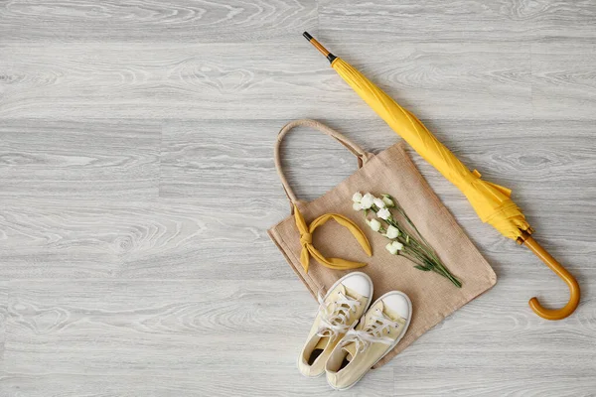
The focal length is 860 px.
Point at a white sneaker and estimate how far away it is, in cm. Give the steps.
Position in the image: (335, 320)
Edges: (302, 373), (364, 273)
Span in the image = √((364 − 302)² + (373 − 273)²) = 118 px
Physical span ≈ 25.8 cm
Distance = focal length × physical span ÷ span in the image = 860 × 25.8 ÷ 118 = 188.0 cm
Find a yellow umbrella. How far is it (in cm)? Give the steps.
Position in the image: (457, 175)
Edges: (306, 32), (578, 302)
Span in the image = √((578 − 306)² + (302 − 32)²) = 383 px
Physical span ≈ 82.7 cm
Distance = focal length × physical span ÷ span in the image = 860 × 82.7 ÷ 383 = 185.7 cm
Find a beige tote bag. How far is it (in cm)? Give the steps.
Position in the image: (381, 261)
Edges: (276, 156), (471, 299)
Span in the image = √((471 − 276)² + (299 − 156)²) = 242 px
Physical span ≈ 53.7 cm
Distance = focal length × physical span ÷ span in the image = 860 × 53.7 ÷ 242 = 190.8 cm
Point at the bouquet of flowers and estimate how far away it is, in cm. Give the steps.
Position in the image: (400, 233)
Edges: (357, 192), (460, 287)
Span in the image = √((460 − 357)² + (287 − 192)²) = 140 px
Physical span ≈ 31.1 cm
Distance = focal length × physical span ÷ span in the image = 860 × 31.1 ÷ 140 = 191.0 cm
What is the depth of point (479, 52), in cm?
196.1
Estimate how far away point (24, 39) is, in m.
2.00
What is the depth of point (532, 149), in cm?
193.0
